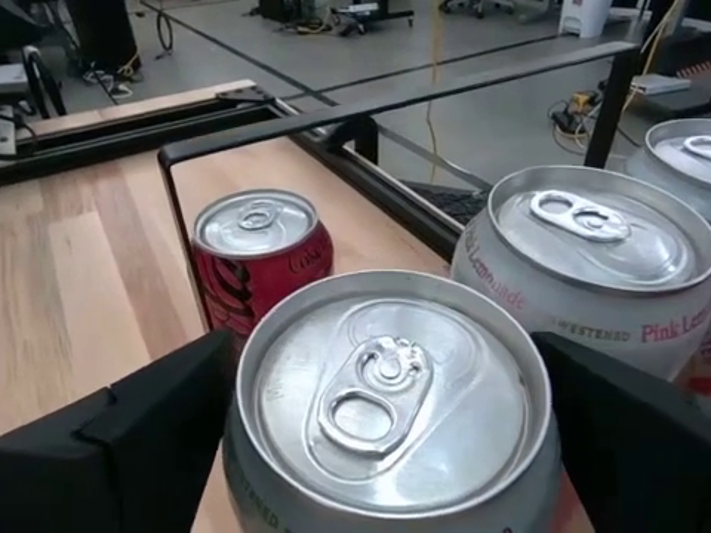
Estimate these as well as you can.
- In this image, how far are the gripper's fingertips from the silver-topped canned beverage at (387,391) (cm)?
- 2.4 cm away.
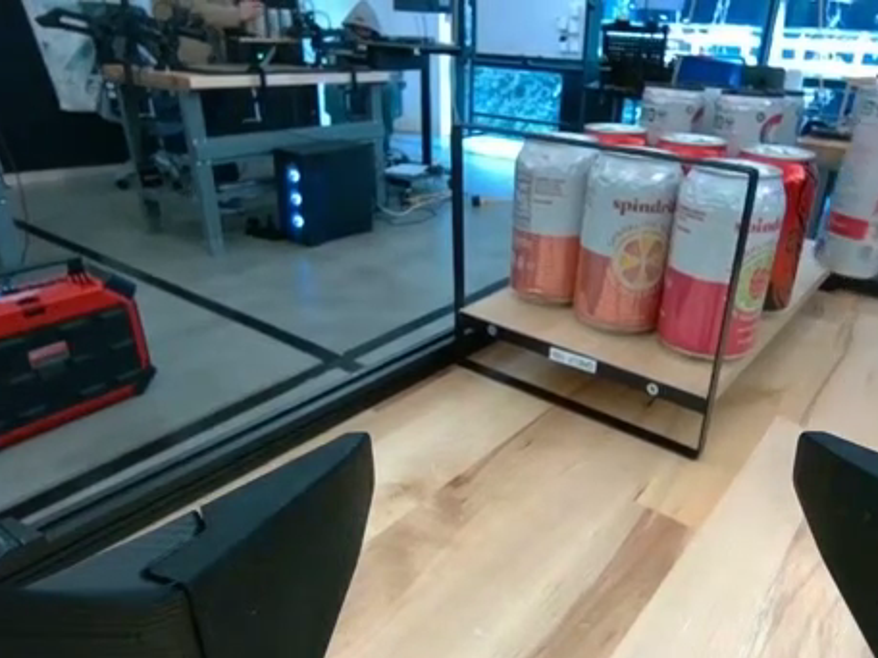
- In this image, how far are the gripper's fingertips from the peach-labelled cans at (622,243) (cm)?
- 30.6 cm away.
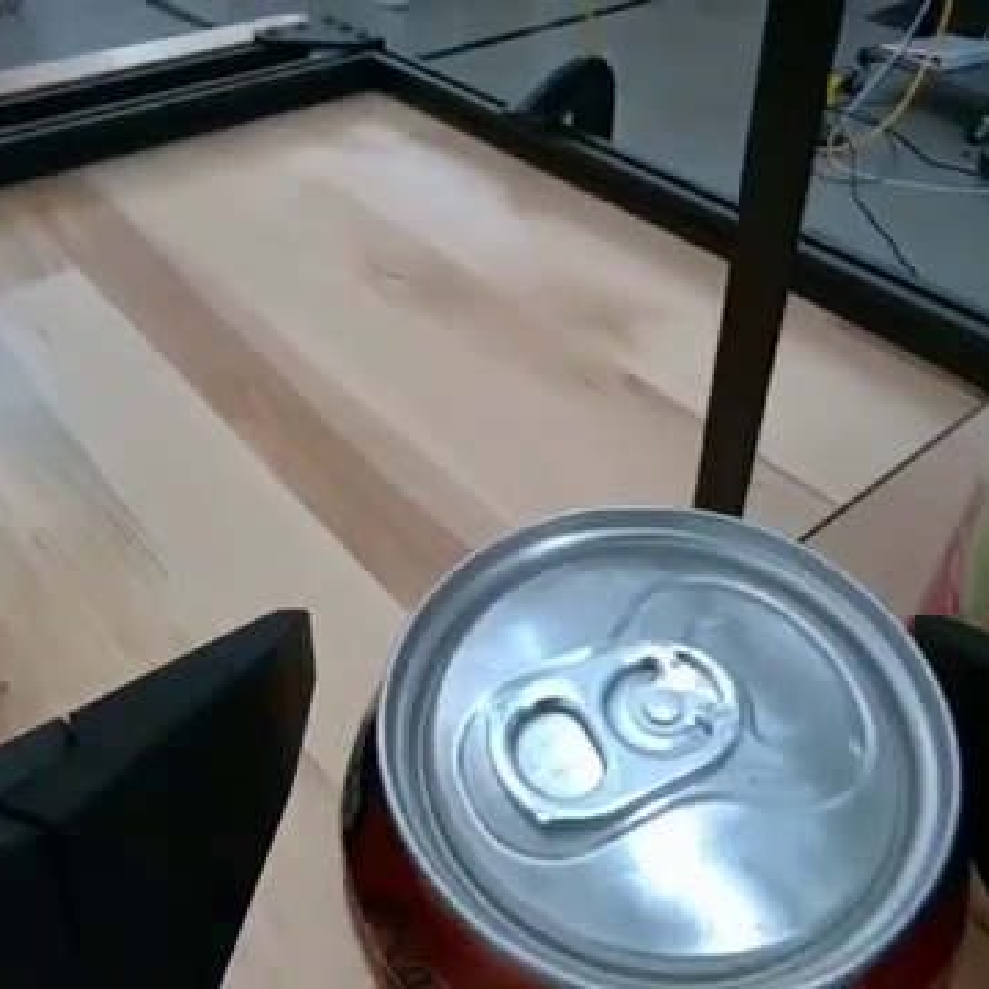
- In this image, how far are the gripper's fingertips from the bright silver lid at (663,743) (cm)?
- 2.4 cm away.
